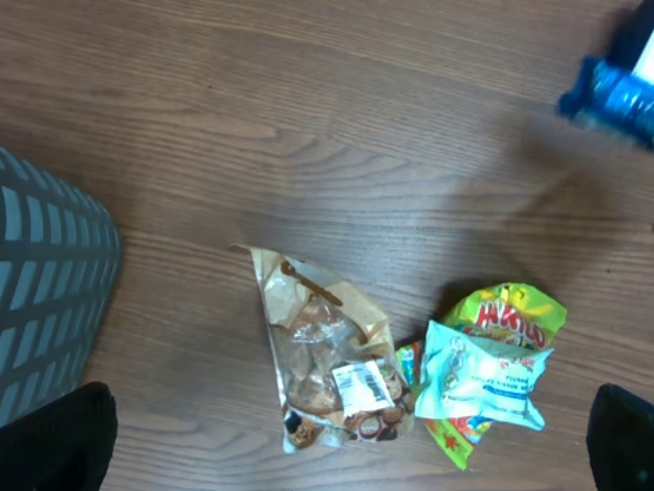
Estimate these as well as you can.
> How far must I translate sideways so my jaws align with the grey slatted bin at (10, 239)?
159 millimetres to the left
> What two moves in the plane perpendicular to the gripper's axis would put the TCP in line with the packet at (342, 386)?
4 millimetres to the left / 207 millimetres down
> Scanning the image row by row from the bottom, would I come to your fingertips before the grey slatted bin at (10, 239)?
yes
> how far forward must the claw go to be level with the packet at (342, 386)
approximately 229 millimetres
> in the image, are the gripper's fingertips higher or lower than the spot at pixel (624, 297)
lower
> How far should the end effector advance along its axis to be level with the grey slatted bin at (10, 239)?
approximately 120 millimetres
